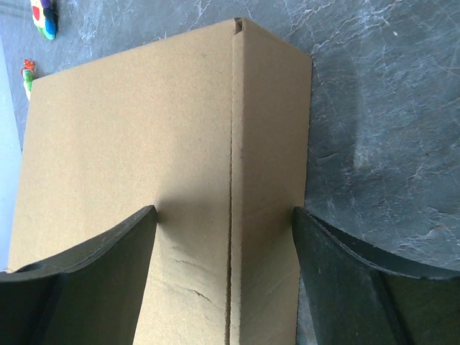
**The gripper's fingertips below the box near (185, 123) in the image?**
yes

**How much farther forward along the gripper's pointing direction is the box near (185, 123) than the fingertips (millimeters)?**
19

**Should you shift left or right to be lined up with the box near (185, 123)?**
left

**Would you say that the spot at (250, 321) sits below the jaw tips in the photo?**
yes

